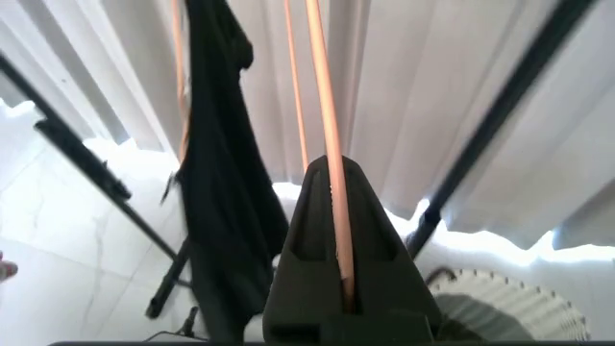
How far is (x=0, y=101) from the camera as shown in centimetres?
156.3

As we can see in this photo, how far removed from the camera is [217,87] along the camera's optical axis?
41.0 centimetres

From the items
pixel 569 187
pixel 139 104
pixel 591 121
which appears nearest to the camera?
pixel 591 121

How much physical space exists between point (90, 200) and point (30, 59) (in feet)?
1.88

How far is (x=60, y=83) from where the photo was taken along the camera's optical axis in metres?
1.18

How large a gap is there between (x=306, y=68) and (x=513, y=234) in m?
0.93

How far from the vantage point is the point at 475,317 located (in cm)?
89.2

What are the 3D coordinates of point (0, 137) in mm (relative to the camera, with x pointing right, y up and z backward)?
(-1462, 167, -1452)

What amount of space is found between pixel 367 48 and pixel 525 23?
31.3cm

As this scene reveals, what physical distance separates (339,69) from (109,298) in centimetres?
112.0

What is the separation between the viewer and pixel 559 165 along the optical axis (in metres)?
0.81

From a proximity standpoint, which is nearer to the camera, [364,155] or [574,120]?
[574,120]

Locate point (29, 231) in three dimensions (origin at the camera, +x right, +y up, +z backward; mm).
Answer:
(-1123, -234, -1231)

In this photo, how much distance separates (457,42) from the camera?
0.66 meters

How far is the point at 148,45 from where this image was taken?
98.4 centimetres

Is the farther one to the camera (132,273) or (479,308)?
(132,273)

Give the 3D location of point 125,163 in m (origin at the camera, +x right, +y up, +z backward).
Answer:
(-0.821, 0.042, -1.388)

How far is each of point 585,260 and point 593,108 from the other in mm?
838

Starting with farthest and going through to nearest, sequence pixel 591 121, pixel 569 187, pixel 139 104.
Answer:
pixel 139 104 > pixel 569 187 > pixel 591 121

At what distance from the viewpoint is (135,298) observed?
1109 mm

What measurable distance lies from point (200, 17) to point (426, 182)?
88.4cm

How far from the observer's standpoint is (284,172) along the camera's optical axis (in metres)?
1.26
